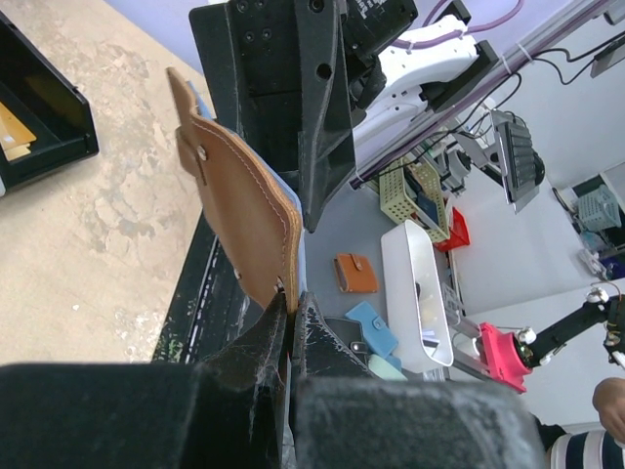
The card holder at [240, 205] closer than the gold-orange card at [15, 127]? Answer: yes
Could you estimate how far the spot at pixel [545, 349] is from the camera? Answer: 94.3 centimetres
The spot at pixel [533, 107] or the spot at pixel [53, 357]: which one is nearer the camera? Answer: the spot at pixel [53, 357]
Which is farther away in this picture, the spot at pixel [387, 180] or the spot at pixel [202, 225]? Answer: the spot at pixel [387, 180]
